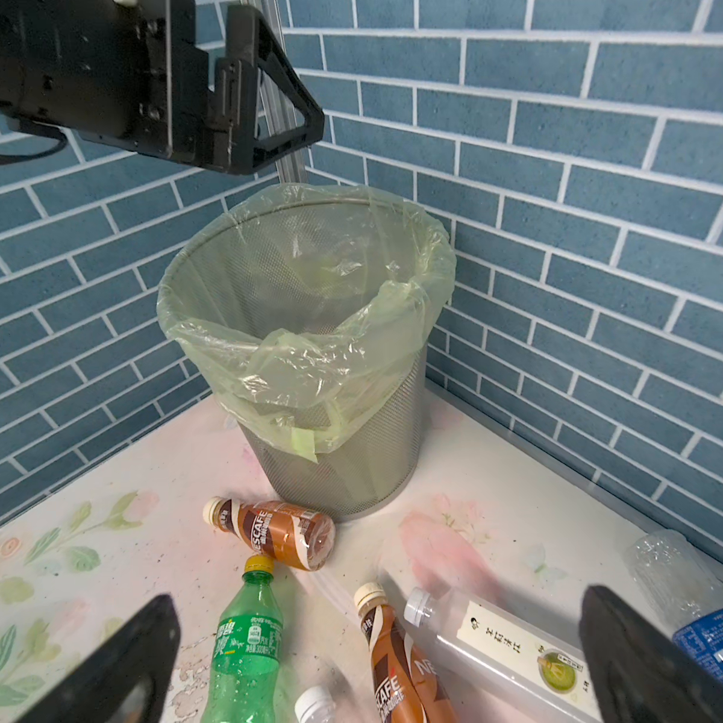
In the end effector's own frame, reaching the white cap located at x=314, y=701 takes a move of 5.1 centimeters to the left, 31.2 centimeters down and 14.0 centimeters forward.
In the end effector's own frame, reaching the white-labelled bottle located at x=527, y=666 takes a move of 13.2 centimeters to the right, 27.2 centimeters down and 14.3 centimeters forward.
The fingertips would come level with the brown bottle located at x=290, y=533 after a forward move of 26.2 centimeters.
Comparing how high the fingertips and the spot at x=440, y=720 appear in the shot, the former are higher.
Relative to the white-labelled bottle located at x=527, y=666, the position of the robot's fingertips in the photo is higher.
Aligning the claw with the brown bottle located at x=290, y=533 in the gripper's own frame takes 8.7 centimeters to the left and 25.0 centimeters down.
